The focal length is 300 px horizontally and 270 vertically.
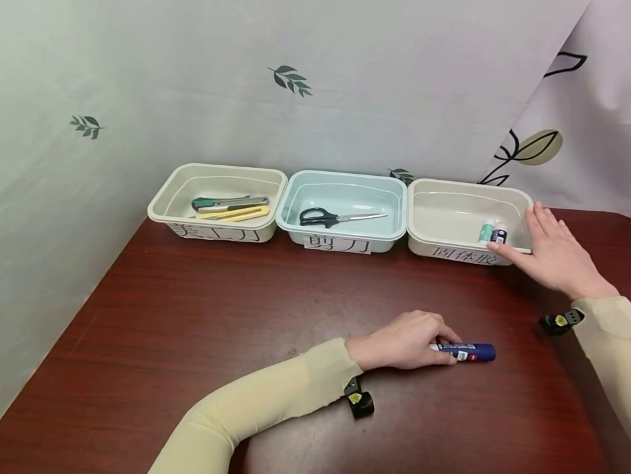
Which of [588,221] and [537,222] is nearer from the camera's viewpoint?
[537,222]

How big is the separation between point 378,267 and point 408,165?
22.7 cm

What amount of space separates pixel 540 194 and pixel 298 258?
1.655 feet

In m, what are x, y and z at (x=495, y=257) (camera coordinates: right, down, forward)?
(0.309, 0.038, 0.490)

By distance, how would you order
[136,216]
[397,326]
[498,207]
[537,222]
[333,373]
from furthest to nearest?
1. [136,216]
2. [498,207]
3. [537,222]
4. [397,326]
5. [333,373]

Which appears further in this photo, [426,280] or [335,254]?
[335,254]

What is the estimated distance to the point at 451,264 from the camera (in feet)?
1.721

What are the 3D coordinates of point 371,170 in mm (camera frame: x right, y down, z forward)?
(112, -146, 595)

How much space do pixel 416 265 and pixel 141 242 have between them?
52.0cm

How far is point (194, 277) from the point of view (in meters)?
0.554

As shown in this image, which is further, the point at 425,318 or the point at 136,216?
the point at 136,216

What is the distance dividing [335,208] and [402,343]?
0.335 metres

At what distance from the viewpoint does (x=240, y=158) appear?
63.2cm

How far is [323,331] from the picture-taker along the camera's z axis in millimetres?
477

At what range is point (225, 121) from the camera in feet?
1.846

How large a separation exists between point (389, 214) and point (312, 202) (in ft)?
0.522

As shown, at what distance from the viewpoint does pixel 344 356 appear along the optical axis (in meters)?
0.354

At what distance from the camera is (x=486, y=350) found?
1.341 ft

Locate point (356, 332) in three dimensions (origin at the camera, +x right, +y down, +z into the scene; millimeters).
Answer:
(65, 166, 474)

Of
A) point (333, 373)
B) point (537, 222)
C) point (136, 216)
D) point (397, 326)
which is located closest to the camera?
point (333, 373)

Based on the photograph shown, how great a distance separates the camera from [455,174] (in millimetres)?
562

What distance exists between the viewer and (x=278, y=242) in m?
0.592

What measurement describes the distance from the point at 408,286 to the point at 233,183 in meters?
0.424
